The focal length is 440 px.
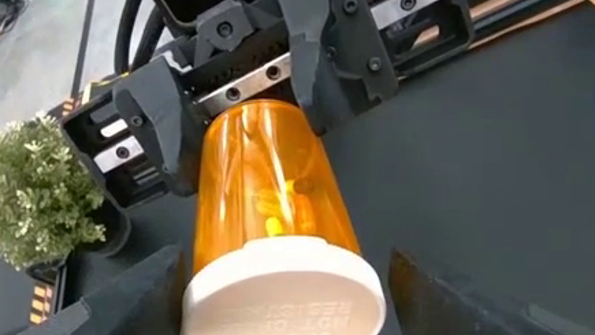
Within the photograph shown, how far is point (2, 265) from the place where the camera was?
2082 millimetres

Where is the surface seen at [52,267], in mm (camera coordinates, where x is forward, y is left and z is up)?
(592, 352, -143)

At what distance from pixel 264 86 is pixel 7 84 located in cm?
387.3

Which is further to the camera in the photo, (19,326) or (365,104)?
(19,326)

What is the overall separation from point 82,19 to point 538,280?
11.933 feet

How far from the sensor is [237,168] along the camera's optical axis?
0.364 feet

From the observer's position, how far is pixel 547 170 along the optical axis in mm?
426

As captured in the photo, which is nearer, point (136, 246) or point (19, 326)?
point (136, 246)

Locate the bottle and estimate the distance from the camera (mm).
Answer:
(275,239), 88 mm

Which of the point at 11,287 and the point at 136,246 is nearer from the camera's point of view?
the point at 136,246

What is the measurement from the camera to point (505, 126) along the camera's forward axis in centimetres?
46.5

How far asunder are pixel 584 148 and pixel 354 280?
0.416 m

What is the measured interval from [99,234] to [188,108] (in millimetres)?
362

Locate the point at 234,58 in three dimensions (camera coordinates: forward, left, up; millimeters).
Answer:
(192, 28, 47)

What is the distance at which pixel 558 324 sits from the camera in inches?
2.75

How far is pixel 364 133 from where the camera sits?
0.529m

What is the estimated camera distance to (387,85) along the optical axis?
18.3cm

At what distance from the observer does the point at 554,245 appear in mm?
390
